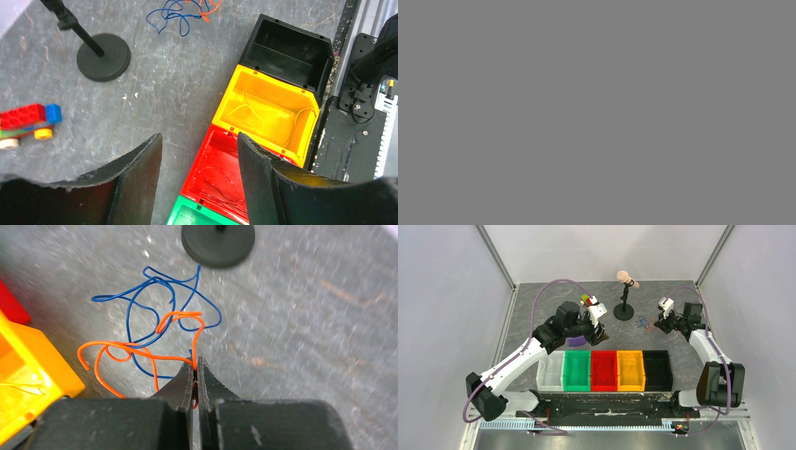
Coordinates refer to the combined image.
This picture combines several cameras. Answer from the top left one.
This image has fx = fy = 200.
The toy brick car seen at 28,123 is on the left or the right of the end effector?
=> Left.
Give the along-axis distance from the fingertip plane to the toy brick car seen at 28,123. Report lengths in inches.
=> 5.1 inches in the pointing direction.
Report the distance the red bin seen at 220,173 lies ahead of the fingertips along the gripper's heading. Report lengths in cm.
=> 7.7 centimetres along the approach axis.
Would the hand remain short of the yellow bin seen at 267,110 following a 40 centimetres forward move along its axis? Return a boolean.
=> False
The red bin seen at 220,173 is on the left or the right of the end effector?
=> Right for the red bin seen at 220,173.
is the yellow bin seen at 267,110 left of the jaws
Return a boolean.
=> False
